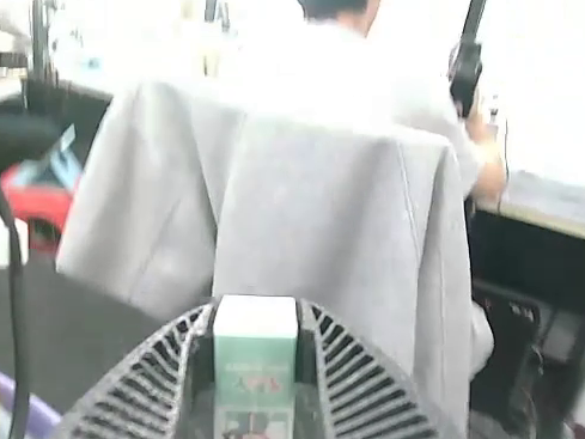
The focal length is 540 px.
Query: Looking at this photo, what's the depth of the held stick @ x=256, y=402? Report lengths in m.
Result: It's 0.128 metres away.
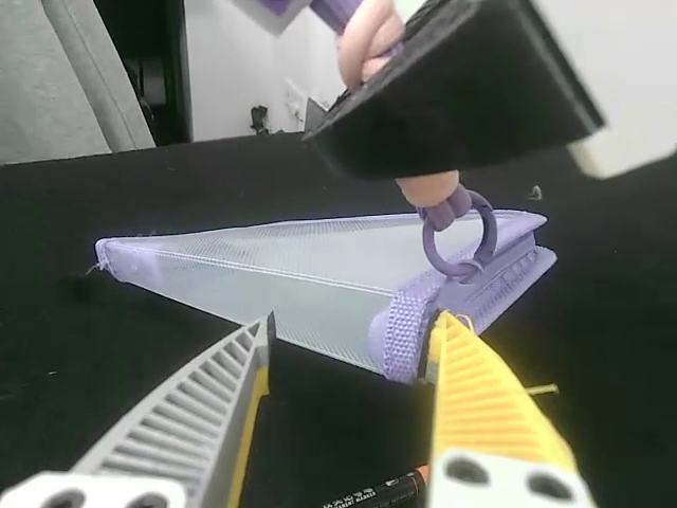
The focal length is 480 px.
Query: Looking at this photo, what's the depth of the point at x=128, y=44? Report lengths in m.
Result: It's 1.473 metres away.
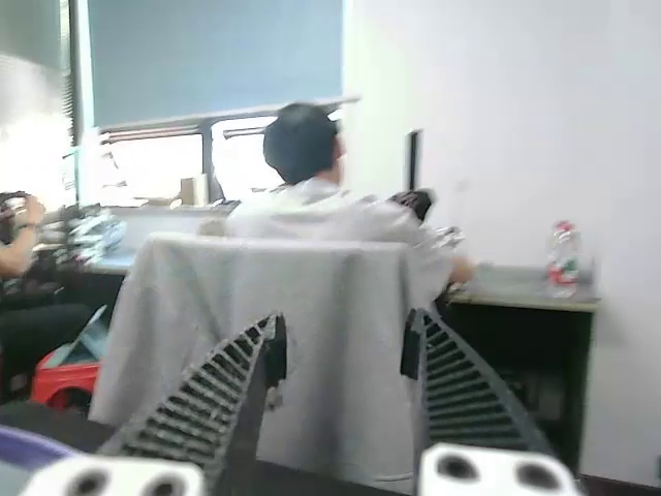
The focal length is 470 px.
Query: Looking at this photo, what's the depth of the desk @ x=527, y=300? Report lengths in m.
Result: It's 1.484 metres away.
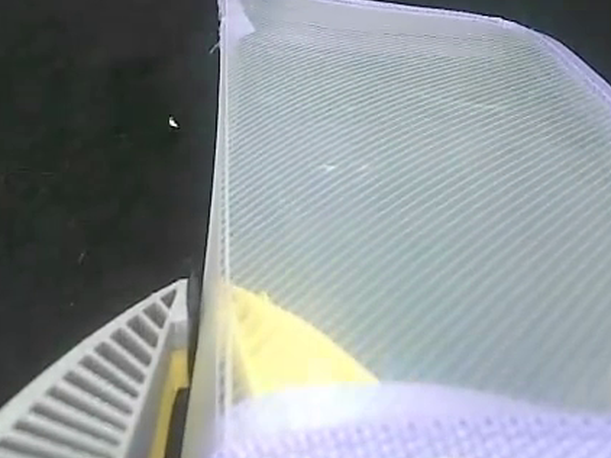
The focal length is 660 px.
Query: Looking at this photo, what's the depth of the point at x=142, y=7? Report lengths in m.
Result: It's 0.229 metres away.
